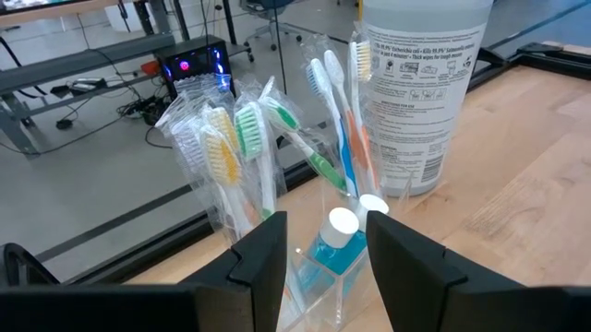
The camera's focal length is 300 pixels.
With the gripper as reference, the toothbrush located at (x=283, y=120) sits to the left.
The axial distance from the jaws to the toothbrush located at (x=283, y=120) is 4.1 in.
